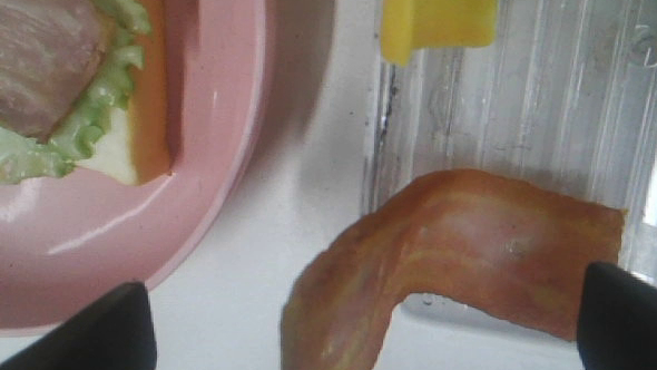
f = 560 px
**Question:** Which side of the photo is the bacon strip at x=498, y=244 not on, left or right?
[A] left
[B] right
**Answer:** A

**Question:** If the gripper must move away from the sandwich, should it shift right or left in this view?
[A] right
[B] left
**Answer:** A

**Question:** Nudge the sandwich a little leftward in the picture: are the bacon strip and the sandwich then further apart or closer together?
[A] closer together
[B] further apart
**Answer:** B

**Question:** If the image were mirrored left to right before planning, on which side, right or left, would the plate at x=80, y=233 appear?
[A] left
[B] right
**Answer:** B

